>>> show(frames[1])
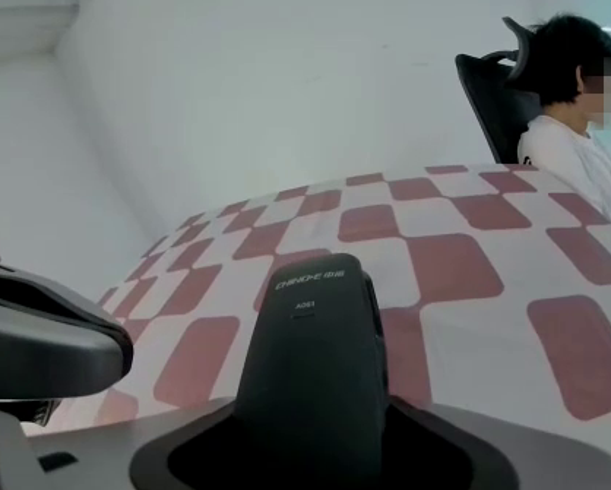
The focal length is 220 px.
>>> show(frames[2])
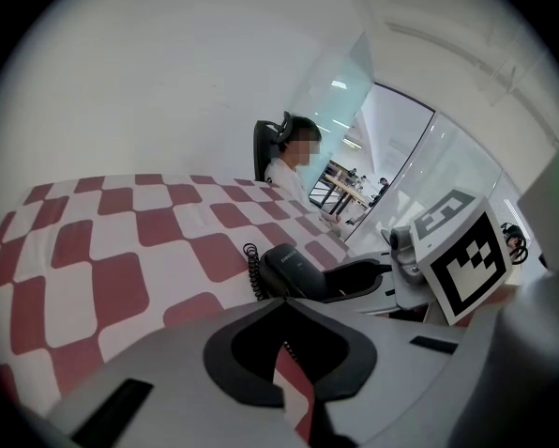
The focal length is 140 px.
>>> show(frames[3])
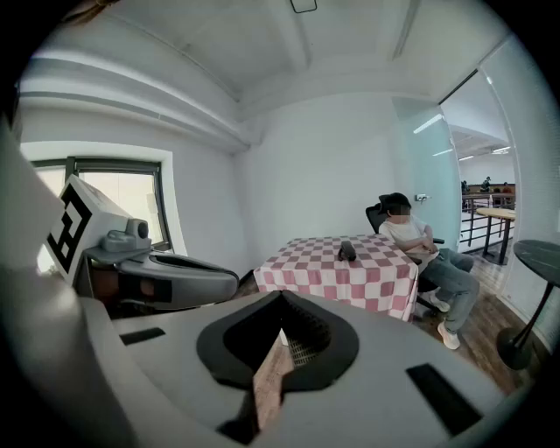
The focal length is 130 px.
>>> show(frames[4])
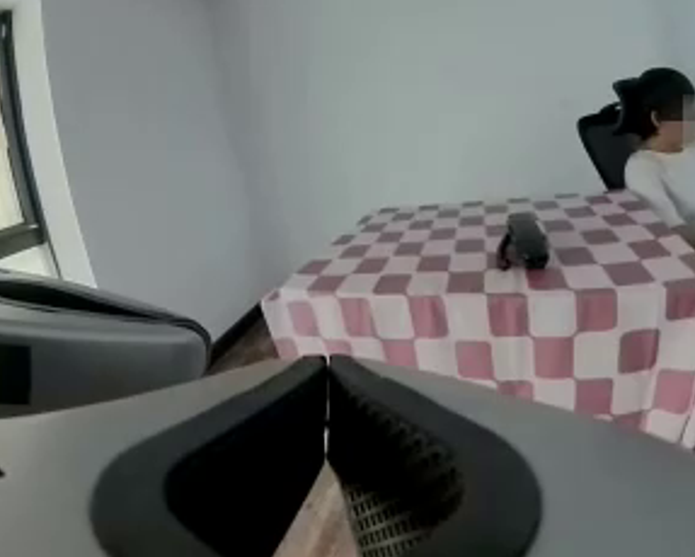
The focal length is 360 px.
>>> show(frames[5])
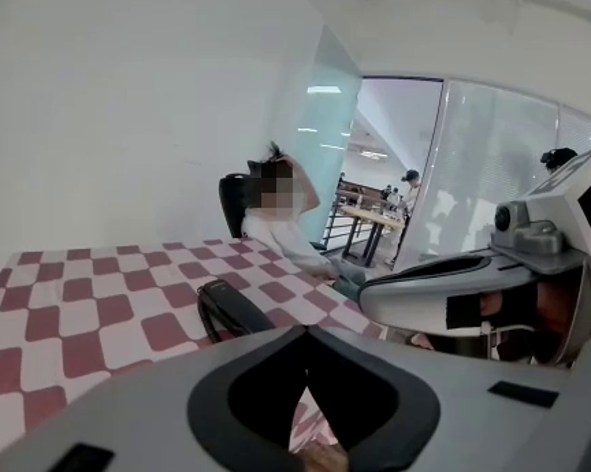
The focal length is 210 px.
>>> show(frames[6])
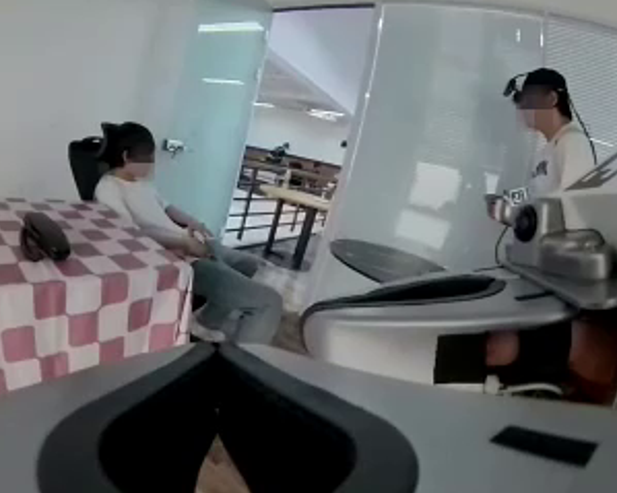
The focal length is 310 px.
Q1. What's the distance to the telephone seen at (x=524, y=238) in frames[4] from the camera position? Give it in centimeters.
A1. 65.6

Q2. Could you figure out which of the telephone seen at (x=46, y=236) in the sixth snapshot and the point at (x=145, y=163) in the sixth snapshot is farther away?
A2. point at (x=145, y=163) in the sixth snapshot

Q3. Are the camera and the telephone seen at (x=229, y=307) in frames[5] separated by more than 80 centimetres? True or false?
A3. false

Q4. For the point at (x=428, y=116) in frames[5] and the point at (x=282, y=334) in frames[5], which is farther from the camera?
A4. point at (x=428, y=116) in frames[5]

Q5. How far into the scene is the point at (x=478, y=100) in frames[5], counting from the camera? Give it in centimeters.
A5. 124.7

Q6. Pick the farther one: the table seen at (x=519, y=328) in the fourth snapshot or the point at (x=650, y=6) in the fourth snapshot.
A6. point at (x=650, y=6) in the fourth snapshot

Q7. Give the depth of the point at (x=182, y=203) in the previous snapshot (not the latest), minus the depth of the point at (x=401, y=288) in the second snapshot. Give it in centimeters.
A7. 102.3

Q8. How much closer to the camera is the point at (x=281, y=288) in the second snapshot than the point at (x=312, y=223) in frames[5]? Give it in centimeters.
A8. 196.8

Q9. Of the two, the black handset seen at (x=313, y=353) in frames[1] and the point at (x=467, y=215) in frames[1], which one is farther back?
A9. point at (x=467, y=215) in frames[1]

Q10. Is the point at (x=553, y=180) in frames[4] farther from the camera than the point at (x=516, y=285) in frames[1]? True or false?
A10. true

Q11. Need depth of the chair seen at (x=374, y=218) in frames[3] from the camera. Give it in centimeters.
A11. 107.3

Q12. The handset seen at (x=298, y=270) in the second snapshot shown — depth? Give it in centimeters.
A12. 16.3

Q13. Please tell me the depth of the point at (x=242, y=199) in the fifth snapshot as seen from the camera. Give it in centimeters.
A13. 94.6

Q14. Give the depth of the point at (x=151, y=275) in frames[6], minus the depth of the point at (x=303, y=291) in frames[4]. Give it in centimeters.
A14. -10.0

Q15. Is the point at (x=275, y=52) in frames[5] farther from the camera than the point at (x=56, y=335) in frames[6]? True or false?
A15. true

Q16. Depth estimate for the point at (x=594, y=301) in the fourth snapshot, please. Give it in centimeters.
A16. 52.4

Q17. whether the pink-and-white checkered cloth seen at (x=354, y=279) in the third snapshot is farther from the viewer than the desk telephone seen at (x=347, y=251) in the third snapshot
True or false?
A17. false

